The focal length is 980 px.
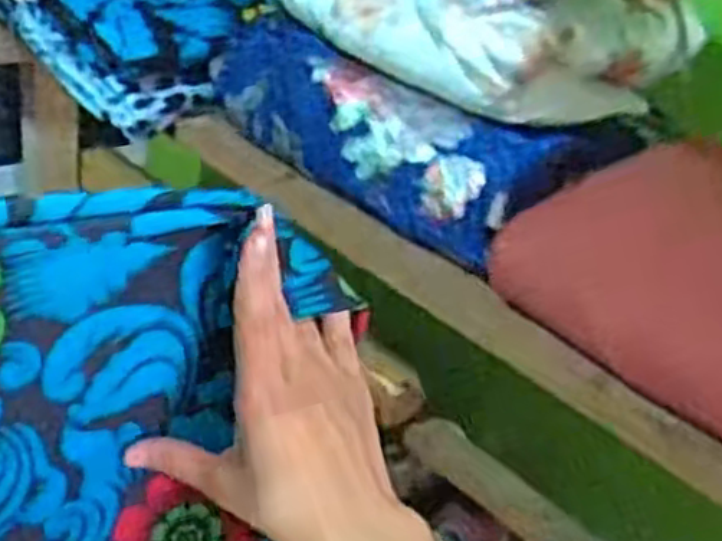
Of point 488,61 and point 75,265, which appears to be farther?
point 488,61

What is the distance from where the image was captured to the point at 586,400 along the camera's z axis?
55.4 centimetres

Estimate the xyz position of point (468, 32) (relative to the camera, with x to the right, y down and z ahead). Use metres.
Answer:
(0.062, -0.142, 0.608)

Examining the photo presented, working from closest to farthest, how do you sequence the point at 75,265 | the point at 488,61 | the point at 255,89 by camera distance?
the point at 75,265 → the point at 488,61 → the point at 255,89

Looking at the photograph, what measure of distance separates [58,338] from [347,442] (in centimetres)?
13.6

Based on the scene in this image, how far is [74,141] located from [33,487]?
76.2cm

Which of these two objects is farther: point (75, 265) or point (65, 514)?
point (65, 514)

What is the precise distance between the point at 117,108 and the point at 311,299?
387 mm

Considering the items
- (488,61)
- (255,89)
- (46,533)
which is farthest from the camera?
(255,89)

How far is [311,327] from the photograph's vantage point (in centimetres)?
45.5

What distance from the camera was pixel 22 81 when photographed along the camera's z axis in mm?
1094

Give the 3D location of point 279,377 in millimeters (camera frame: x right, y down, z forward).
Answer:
(-36, 47, 428)

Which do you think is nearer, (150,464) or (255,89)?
(150,464)

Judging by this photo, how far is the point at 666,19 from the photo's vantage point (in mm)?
700

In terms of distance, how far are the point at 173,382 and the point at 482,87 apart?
273mm

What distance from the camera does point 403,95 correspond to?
662mm

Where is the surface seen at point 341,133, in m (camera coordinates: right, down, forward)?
(-0.014, -0.093, 0.674)

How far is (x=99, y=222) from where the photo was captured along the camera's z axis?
0.370 m

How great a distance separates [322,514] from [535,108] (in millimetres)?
327

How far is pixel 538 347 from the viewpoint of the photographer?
0.581 m

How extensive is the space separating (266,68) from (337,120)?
0.081 metres

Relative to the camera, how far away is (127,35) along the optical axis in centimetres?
75.2

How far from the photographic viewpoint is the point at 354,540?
1.373 feet
